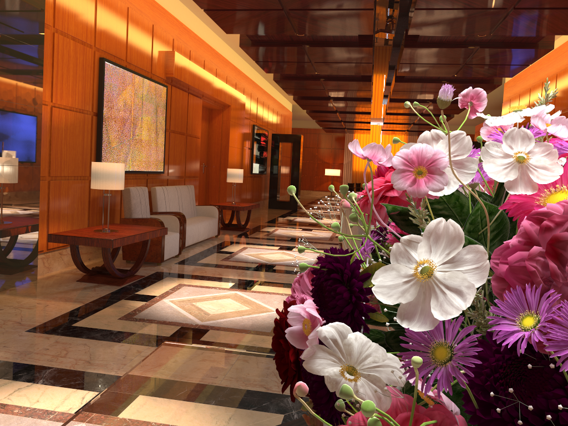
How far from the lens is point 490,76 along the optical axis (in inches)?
369

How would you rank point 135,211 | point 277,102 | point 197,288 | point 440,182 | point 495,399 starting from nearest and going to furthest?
point 495,399
point 440,182
point 197,288
point 135,211
point 277,102

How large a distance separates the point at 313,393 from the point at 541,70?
38.8 feet

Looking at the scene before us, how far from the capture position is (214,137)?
11554 mm

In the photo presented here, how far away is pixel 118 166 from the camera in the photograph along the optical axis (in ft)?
16.8

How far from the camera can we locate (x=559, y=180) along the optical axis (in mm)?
438

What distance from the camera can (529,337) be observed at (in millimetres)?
346

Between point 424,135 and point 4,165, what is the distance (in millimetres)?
4938

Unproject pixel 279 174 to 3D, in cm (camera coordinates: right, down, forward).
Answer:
(-14, -64, 1658)

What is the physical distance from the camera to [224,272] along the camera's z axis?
6.04 m

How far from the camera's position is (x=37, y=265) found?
531 cm

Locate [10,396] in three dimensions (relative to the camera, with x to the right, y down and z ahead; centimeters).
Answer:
(-146, 109, 262)

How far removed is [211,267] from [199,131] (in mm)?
4315

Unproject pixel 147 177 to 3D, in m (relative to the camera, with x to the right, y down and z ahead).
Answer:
(-2.16, -0.25, 7.75)

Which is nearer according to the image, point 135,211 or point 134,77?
point 135,211

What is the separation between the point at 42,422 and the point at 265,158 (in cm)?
1386

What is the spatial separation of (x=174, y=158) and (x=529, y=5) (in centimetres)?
588

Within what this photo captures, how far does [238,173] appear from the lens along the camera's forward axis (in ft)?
32.8

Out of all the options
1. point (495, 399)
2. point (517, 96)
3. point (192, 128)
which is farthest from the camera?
point (517, 96)

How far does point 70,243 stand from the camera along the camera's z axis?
15.8ft

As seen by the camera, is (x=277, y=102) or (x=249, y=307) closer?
(x=249, y=307)

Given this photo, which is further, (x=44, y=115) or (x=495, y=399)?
(x=44, y=115)

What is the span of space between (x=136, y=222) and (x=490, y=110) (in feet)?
58.2
